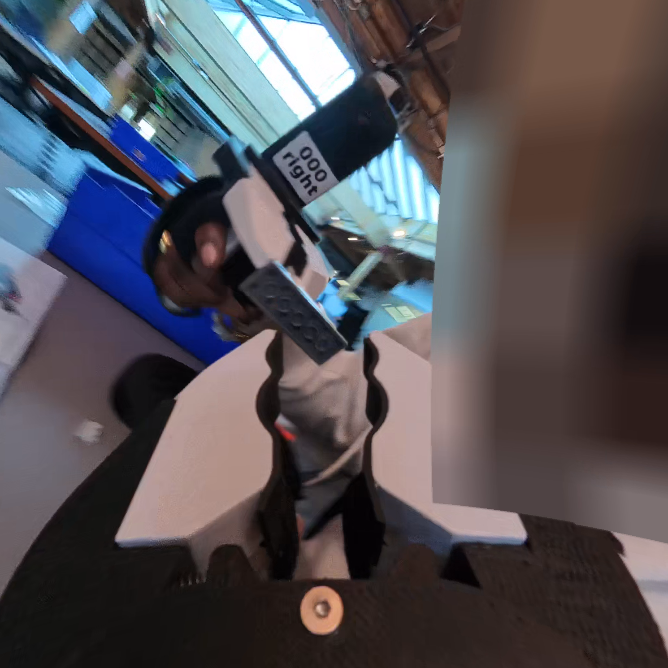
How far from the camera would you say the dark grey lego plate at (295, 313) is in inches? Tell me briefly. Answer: About 5.6 inches from the camera.
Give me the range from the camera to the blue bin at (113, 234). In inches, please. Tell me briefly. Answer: 15.3 inches.
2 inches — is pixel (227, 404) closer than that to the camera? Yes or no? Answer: No
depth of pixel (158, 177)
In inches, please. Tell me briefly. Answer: Roughly 69.8 inches from the viewpoint.
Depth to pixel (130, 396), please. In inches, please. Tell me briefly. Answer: I'd say 10.0 inches.
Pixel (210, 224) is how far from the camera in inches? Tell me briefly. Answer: Roughly 7.1 inches from the viewpoint.
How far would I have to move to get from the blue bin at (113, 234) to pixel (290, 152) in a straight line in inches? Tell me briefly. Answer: It's about 9.8 inches.
